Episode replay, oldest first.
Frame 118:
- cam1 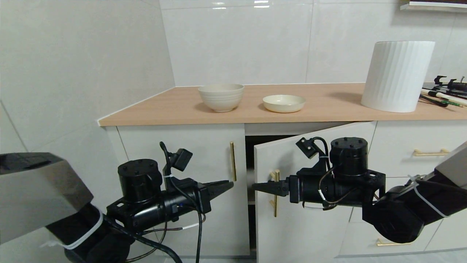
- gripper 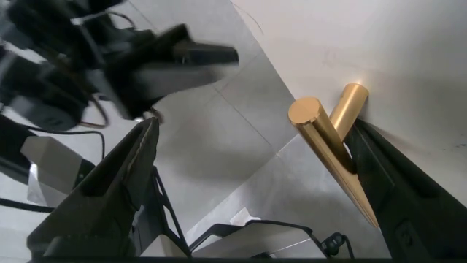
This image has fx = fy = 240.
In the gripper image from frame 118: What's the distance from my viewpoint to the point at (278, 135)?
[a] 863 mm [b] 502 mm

a

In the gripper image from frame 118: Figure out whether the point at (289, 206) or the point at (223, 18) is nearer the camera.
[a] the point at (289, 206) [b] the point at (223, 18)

b

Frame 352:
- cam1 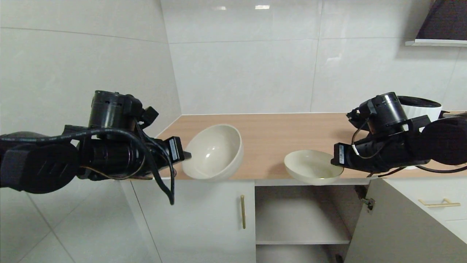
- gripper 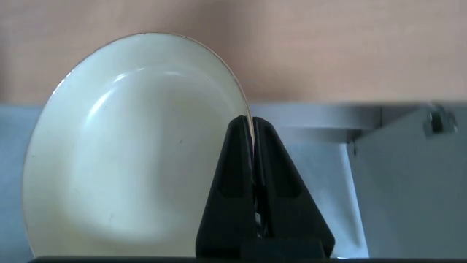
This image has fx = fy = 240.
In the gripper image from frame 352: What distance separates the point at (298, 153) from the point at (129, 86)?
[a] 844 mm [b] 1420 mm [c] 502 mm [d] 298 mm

a

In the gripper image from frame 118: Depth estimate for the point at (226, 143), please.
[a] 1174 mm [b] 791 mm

b

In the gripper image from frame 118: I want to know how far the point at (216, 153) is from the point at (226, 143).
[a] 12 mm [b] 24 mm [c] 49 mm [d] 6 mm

c

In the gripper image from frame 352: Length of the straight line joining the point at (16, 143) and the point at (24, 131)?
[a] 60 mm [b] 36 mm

b

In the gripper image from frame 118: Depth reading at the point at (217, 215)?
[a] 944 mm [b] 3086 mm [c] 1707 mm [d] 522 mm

a

